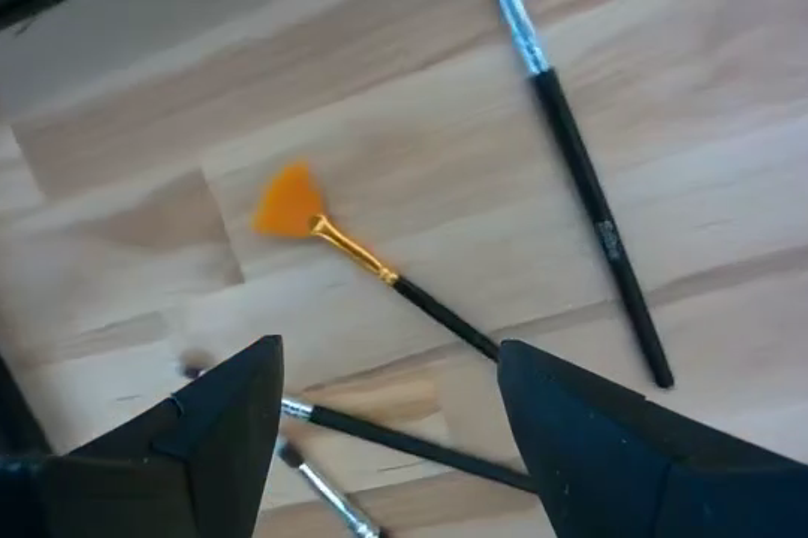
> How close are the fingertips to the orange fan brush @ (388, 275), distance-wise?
around 4.1 cm
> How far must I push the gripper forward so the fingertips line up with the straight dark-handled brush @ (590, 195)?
around 3.7 cm
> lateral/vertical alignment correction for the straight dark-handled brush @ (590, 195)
right by 5.7 cm, up by 3.0 cm
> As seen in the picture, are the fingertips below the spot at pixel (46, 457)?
no
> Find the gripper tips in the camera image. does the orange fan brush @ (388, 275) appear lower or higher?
higher
